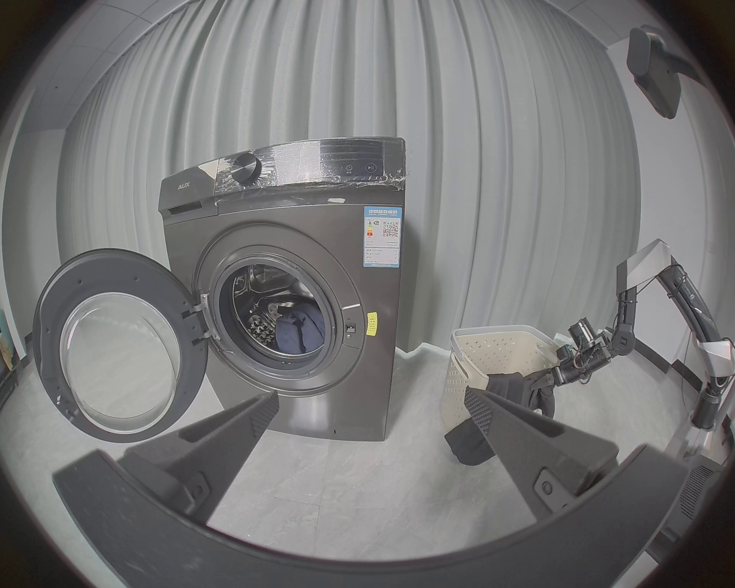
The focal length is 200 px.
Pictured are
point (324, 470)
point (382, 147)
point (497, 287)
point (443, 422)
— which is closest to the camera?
point (382, 147)

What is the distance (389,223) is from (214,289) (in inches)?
16.99

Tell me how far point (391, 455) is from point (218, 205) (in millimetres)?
842

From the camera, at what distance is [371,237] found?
0.355m

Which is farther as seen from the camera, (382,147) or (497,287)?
(497,287)

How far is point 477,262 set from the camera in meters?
0.948

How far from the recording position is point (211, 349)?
46.9cm

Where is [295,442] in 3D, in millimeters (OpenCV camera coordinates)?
(-251, 521, 571)

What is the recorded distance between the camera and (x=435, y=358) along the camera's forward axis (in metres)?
1.038

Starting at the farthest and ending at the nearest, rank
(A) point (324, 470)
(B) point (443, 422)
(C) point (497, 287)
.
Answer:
1. (C) point (497, 287)
2. (B) point (443, 422)
3. (A) point (324, 470)

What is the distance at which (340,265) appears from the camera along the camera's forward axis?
378 millimetres

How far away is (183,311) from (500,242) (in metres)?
1.226

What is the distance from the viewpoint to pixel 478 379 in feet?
1.468

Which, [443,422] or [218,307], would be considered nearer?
[218,307]

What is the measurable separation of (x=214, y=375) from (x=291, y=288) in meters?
0.404

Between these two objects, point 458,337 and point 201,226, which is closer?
point 201,226

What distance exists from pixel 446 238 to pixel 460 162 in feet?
1.211

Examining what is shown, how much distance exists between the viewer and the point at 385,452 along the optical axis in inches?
21.82

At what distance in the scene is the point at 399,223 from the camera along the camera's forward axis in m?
0.345

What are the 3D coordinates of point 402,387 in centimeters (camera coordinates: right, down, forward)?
(15.8, 43.0, 84.3)

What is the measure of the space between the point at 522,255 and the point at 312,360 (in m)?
1.114

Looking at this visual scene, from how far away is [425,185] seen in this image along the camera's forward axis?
0.771m

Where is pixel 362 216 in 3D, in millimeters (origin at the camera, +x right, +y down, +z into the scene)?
(-9, -137, 342)
